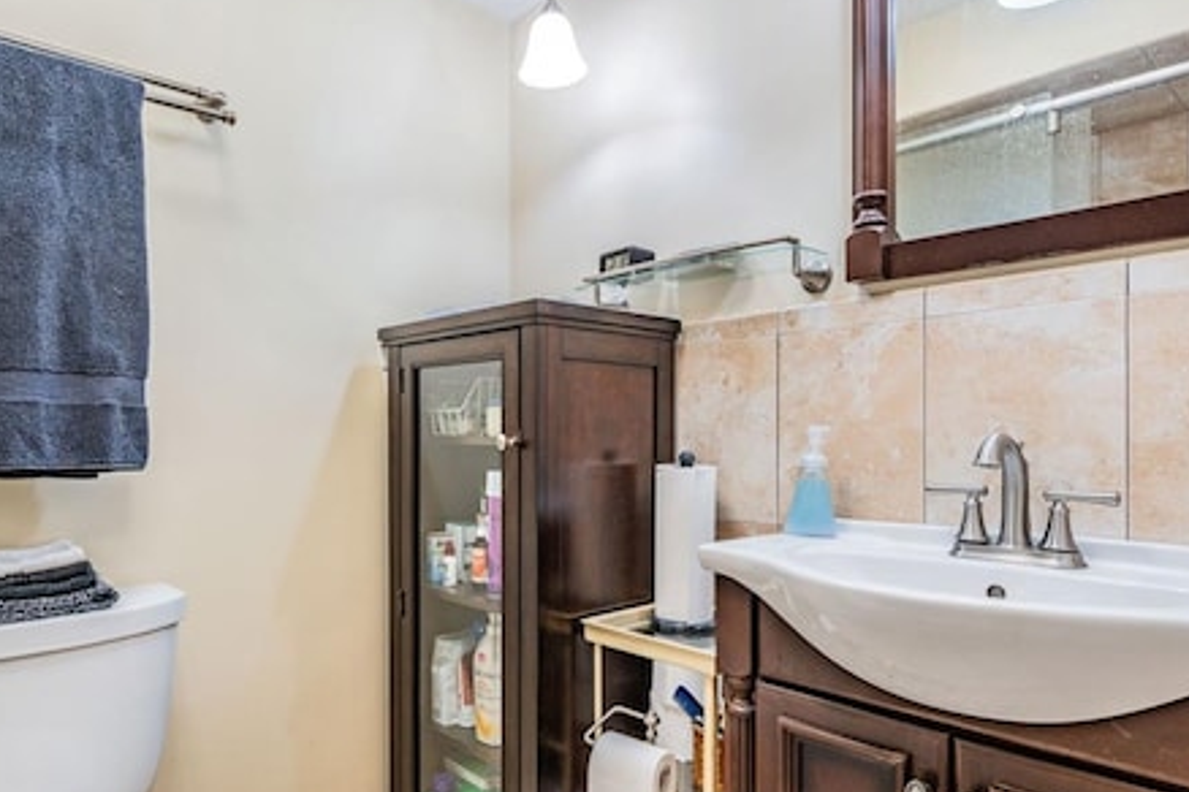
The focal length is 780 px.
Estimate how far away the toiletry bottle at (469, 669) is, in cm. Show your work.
Edges: (474, 623), (464, 727)
Physical span ≈ 23.3 cm
Span in pixels = √((474 − 464)² + (727 − 623)²) = 104 px
Depth = focal length × physical span / span in pixels = 780 × 23.3 / 104 = 174.8 cm
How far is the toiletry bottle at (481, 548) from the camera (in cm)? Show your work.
Edges: (481, 499), (483, 585)
Physical span ≈ 18.3 cm
Span in pixels = √((483 − 481)² + (585 − 499)²) = 86 px
Depth = focal length × physical span / span in pixels = 780 × 18.3 / 86 = 166.0 cm
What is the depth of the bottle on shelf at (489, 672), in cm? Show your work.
Edges: (488, 615), (488, 745)
Physical span ≈ 27.2 cm
Span in pixels = 745 − 615 = 130 px
Depth = focal length × physical span / span in pixels = 780 × 27.2 / 130 = 163.2 cm
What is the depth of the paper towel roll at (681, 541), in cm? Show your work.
Edges: (685, 451), (684, 631)
Physical span ≈ 32.9 cm
Span in pixels = √((685 − 684)² + (631 − 451)²) = 180 px
Depth = focal length × physical span / span in pixels = 780 × 32.9 / 180 = 142.6 cm
